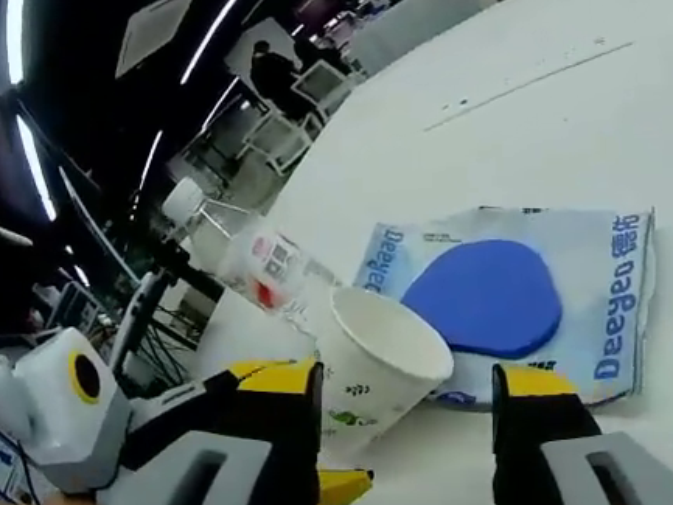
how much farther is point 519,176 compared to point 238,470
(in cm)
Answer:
16.7
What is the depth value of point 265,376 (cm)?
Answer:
10.1
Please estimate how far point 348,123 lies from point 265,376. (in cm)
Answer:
73.3
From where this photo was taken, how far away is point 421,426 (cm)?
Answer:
16.8
